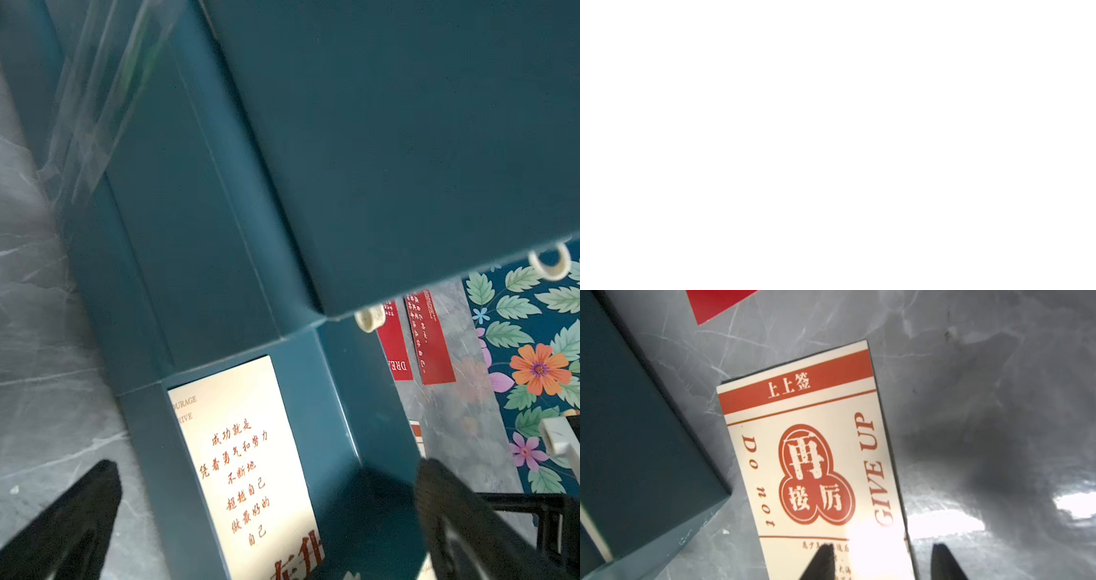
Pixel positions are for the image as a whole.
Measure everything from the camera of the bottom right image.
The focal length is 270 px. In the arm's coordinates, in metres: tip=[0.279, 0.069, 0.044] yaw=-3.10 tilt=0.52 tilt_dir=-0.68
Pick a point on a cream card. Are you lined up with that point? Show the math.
Cream card: at (811, 472)
Spot straight below the gripper: (901, 512)
Offset right in the picture ≈ -0.051 m
Offset up in the picture ≈ 0.011 m
Picture right, in the arm's axes = (cos(yaw), sin(yaw)) = (cos(-3.10), sin(-3.10)) = (-0.999, -0.042)
Picture up, in the arm's axes = (-sin(yaw), cos(yaw)) = (0.042, -0.999)
Move = offset right * picture right + offset up * picture up = -0.051 * (-0.999, -0.042) + 0.011 * (0.042, -0.999) = (0.051, -0.009) m
New position = tip + move = (0.279, 0.069) + (0.051, -0.009) = (0.330, 0.060) m
Length of the move = sqrt(0.051^2 + (-0.009)^2) = 0.052 m
Lined up (within 0.02 m)? 0.052 >= 0.02, so no
